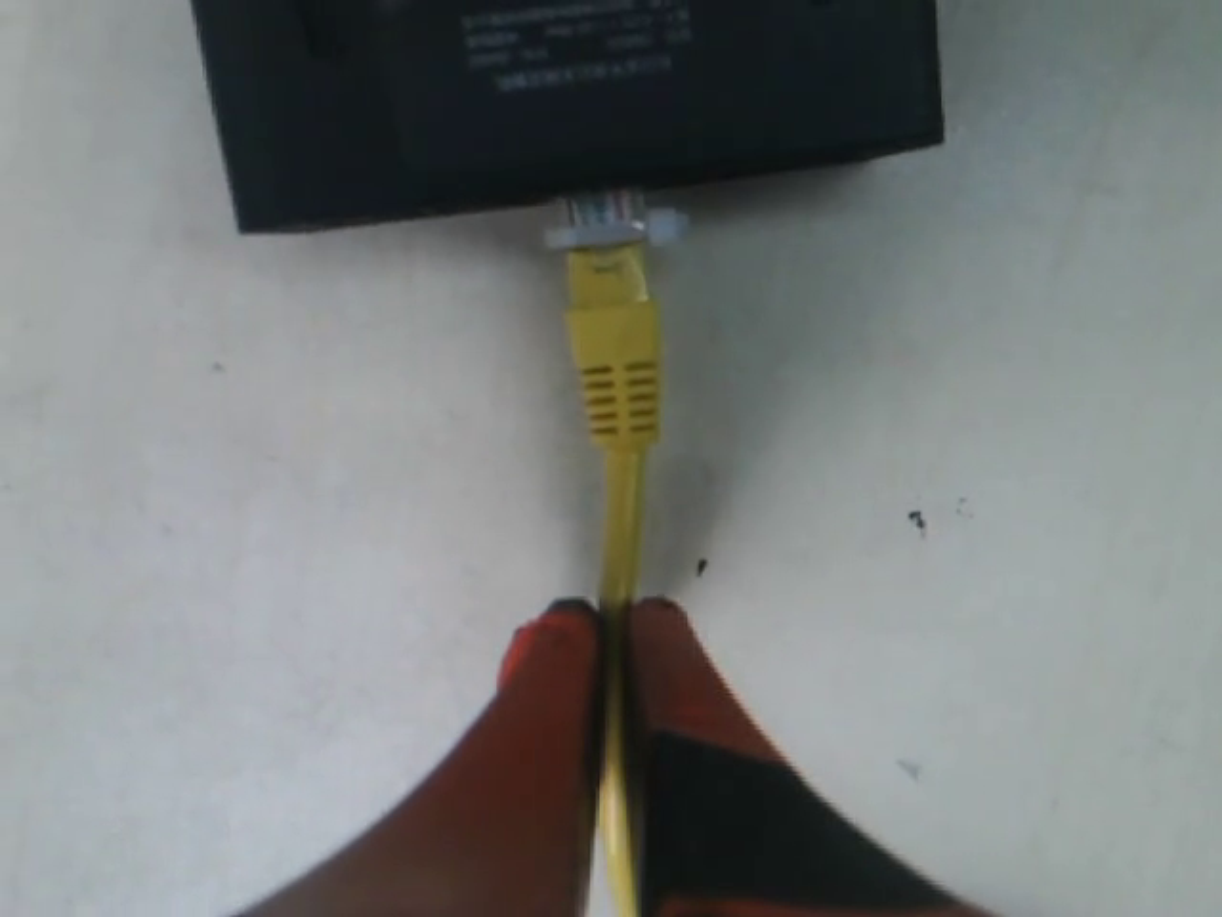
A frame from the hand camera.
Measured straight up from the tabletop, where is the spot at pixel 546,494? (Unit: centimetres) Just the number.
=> 0.0
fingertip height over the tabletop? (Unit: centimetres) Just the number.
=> 1.8
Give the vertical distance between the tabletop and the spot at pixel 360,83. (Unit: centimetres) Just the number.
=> 2.7
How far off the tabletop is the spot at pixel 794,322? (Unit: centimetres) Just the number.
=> 0.0
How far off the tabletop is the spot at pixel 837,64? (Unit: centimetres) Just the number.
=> 2.9
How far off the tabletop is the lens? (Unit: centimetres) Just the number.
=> 13.3
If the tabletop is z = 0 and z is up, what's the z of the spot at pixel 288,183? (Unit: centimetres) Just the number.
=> 2.6
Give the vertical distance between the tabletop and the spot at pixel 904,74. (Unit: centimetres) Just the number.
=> 2.9
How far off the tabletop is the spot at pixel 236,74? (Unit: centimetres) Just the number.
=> 2.6
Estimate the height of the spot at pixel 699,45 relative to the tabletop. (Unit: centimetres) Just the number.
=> 2.9
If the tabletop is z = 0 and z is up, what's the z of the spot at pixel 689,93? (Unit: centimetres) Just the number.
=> 2.9
